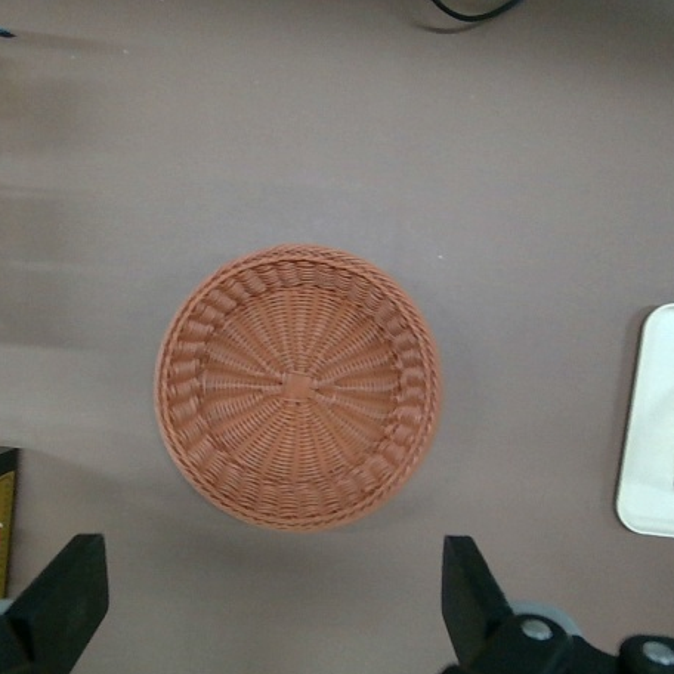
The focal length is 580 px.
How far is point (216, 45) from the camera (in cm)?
62.8
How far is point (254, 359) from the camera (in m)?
0.625
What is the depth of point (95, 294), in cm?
63.2
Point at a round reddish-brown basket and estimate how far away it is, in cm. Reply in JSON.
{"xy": [299, 364], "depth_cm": 62.6}
